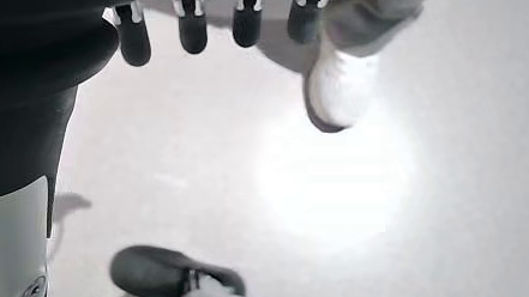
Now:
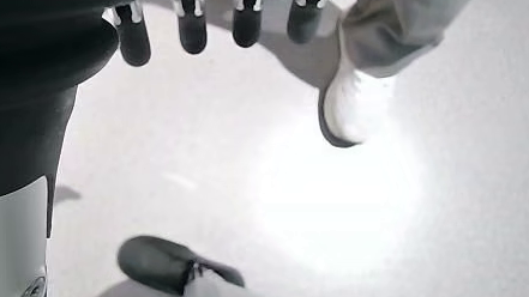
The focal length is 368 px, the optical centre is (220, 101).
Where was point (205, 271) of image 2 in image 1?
[202, 278]
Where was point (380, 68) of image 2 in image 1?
[362, 47]
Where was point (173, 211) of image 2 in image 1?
[163, 217]
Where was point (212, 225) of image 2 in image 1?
[205, 227]
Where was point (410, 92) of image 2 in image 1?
[395, 69]
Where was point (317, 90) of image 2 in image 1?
[300, 76]
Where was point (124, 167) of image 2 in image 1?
[107, 176]
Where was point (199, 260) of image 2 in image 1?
[195, 266]
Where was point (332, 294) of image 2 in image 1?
[336, 284]
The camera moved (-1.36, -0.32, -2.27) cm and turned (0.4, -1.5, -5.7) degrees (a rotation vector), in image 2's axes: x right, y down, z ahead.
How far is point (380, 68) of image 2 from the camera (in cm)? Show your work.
Same point in image 1: (362, 47)
Lens distortion: small
Without the rotation = (362, 47) rotated by (-0.4, 1.5, 5.7) degrees = (378, 64)
Shift in y = 64 - 68 = -4 px, too small to triangulate
Depth: about 51.4 cm
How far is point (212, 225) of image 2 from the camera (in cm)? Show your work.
Same point in image 1: (205, 227)
Lens distortion: small
Without the rotation = (205, 227) rotated by (-0.4, 1.5, 5.7) degrees = (202, 228)
Shift in x = 202 - 212 = -10 px
Pixels from centre = 202 - 220 = -18 px
Depth = (focal length * move right - pixels from centre * move ahead) / shift = (368 * (-1.36) - (-18) * (-2.27)) / (-10) = (-500.48 - 40.86) / (-10) = -541.34 / (-10) = 54.1 cm
